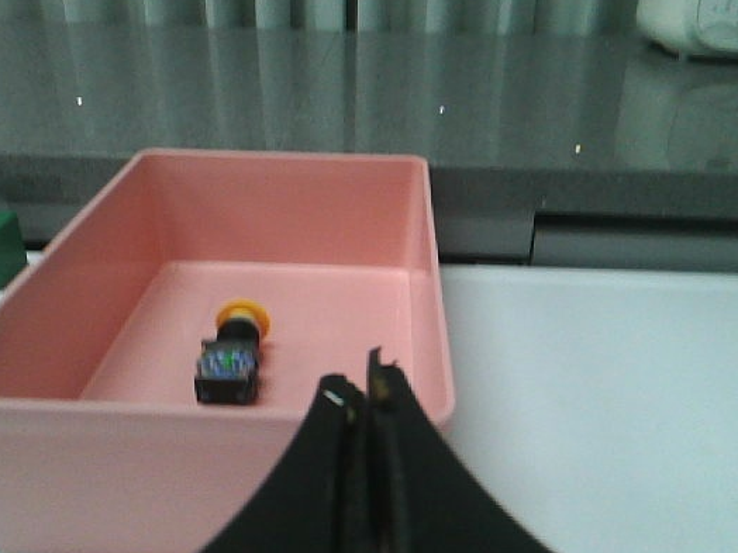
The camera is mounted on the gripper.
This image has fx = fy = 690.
camera to the spot at pixel column 147, row 269 distance pls
A: 27cm
B: 254cm
C: 120cm
D: 57cm
D
Of the spot at pixel column 268, row 353 and the spot at pixel column 661, row 232, which sits deeper in the scene?
A: the spot at pixel column 661, row 232
B: the spot at pixel column 268, row 353
A
300cm: is the spot at pixel column 597, row 28 farther than that from the camera?
A: Yes
B: No
B
Which is nearer in depth, the spot at pixel column 245, row 27 or the spot at pixel column 295, row 481?
A: the spot at pixel column 245, row 27
B: the spot at pixel column 295, row 481
B
Tell me the distance from the viewpoint to the spot at pixel column 320, row 531.
A: 7cm
B: 11cm
A
How far from the spot at pixel column 268, row 353 is the spot at pixel column 661, row 232?
A: 36cm
B: 17cm
A
Q: distance between the spot at pixel column 320, row 531 and the spot at pixel column 147, row 269?
A: 28cm
B: 53cm
B
